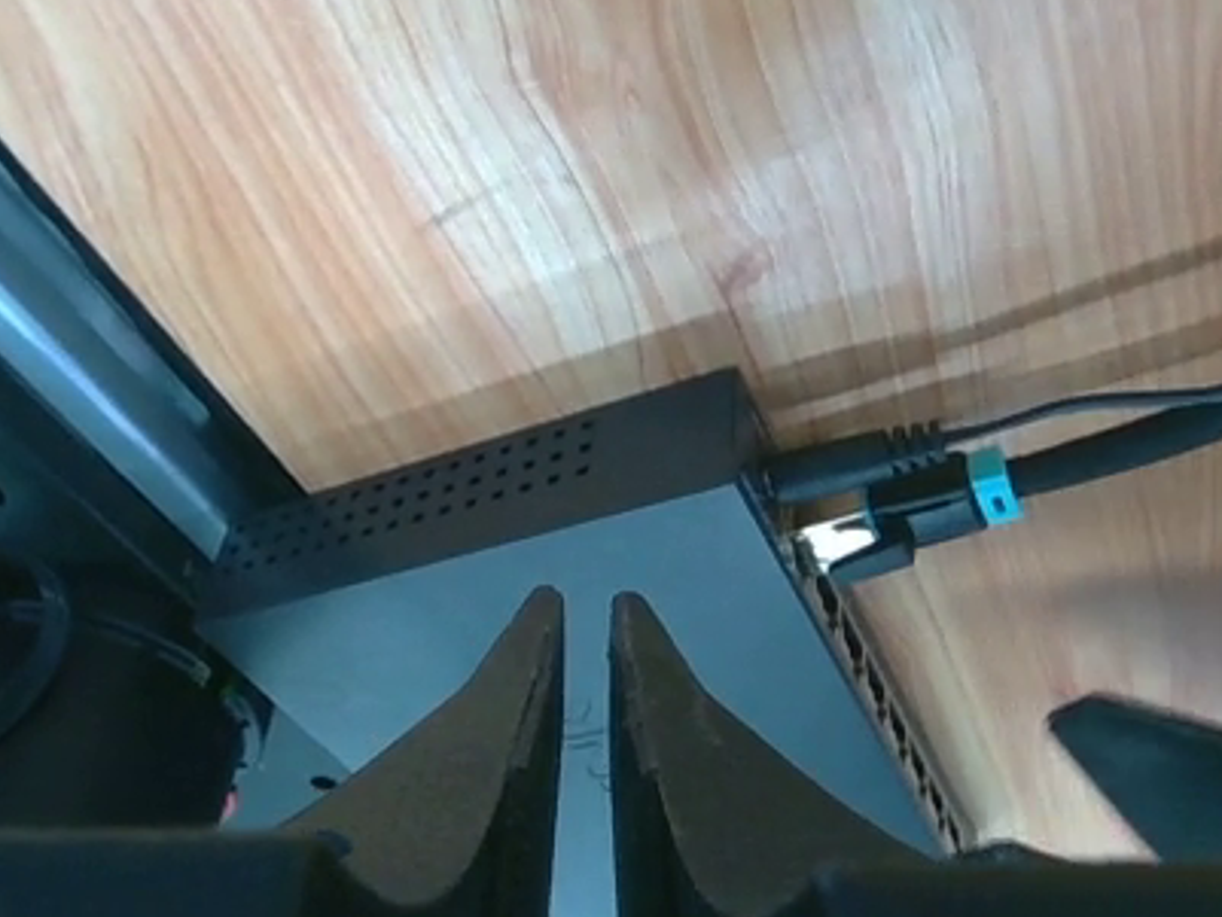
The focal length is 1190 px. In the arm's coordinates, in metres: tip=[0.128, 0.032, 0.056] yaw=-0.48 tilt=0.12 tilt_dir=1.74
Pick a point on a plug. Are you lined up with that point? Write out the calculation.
Plug: at (894, 519)
Where the gripper would land: (612, 364)
Gap right in the picture: about 0.045 m
Gap up in the picture: about -0.017 m
Picture right, in the arm's axes = (cos(yaw), sin(yaw)) = (cos(-0.48), sin(-0.48)) = (0.887, -0.462)
Picture up, in the arm's axes = (-sin(yaw), cos(yaw)) = (0.462, 0.887)
Move = gap right * picture right + gap up * picture up = 0.045 * (0.887, -0.462) + (-0.017) * (0.462, 0.887) = (0.032, -0.036) m
Goal = tip + move = (0.128, 0.032) + (0.032, -0.036) = (0.160, -0.004) m
Length of the move = sqrt(0.032^2 + (-0.036)^2) = 0.048 m
Lined up (within 0.02 m)? 0.048 >= 0.02, so no
